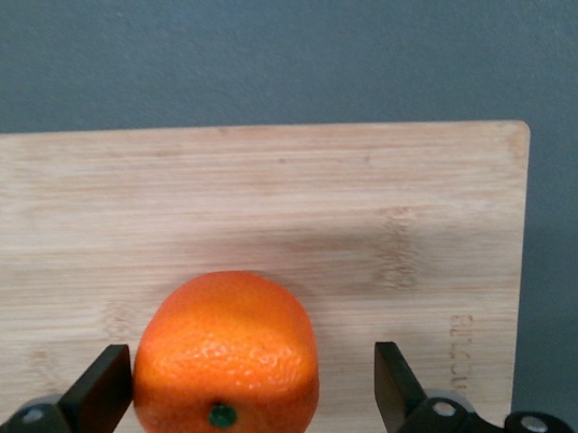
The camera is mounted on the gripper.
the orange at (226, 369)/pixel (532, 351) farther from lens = pixel (532, 351)
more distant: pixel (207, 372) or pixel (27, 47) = pixel (27, 47)
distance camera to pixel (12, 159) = 16.9 centimeters
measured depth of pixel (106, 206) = 17.3 centimeters
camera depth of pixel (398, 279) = 18.1 centimeters
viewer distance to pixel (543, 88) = 18.4 centimeters
